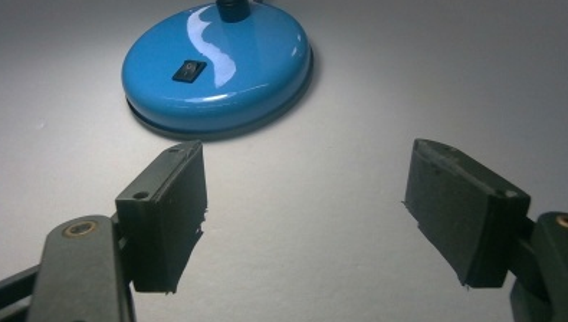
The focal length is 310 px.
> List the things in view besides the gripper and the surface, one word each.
Lamp
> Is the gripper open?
Yes, it's open.
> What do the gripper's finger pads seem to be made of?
Dark rubber or foam
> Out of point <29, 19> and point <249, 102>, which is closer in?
Point <249, 102> is closest.
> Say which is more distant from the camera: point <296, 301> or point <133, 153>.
Point <133, 153> is deeper.
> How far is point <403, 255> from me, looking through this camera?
Around 5.8 in.
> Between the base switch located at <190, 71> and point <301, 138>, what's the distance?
It comes to 3.4 in.
